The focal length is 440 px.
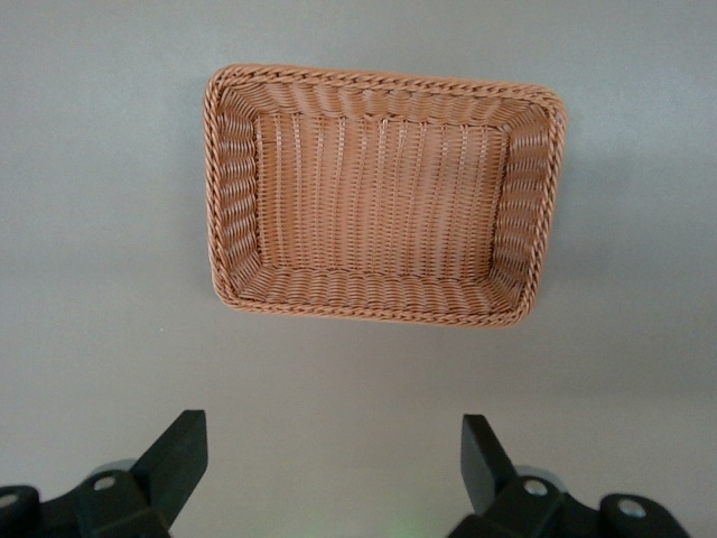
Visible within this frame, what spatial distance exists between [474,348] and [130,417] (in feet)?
1.543

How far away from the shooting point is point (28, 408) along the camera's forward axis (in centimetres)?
58.2

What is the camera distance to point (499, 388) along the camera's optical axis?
22.48 inches

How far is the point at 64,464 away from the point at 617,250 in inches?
31.13

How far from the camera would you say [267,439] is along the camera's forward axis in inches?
23.46

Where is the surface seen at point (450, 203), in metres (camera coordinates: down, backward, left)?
(-0.079, -0.488, -0.100)

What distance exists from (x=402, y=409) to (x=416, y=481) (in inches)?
4.81

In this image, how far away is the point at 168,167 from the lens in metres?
0.486

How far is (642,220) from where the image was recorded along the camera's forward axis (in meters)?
0.503

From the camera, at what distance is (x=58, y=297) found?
534 mm

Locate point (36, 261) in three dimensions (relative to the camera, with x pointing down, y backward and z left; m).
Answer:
(-0.015, -0.519, 0.393)

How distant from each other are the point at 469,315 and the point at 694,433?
0.396 metres

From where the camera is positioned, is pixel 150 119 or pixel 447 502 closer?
pixel 150 119

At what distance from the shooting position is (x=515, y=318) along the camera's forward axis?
470mm

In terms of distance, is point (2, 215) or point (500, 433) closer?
point (2, 215)

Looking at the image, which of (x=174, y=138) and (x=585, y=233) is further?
(x=585, y=233)

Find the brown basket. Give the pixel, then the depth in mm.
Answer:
(381, 308), 475 mm

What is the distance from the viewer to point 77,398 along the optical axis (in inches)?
22.72
